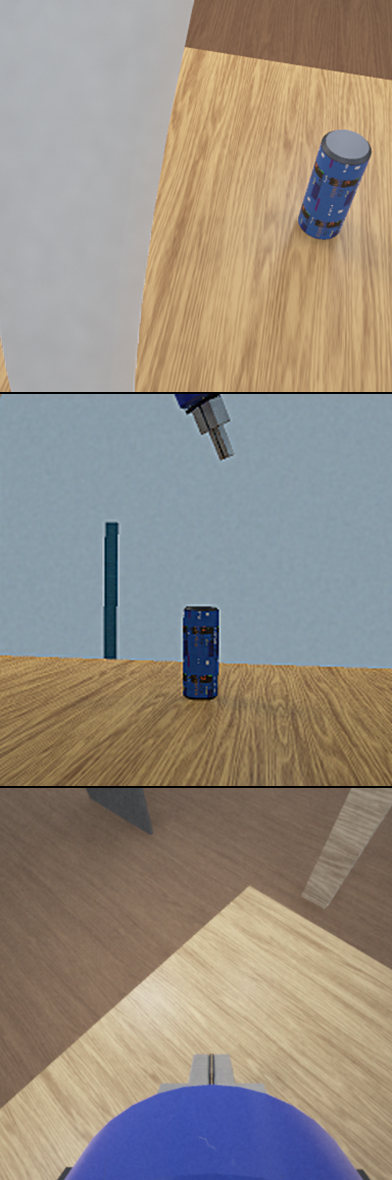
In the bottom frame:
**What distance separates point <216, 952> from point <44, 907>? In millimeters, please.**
1577

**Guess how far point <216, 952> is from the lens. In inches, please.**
24

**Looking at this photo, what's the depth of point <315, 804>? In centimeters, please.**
195

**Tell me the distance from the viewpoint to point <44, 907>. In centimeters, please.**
164

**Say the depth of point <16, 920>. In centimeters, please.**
160

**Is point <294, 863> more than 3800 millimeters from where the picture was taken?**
no

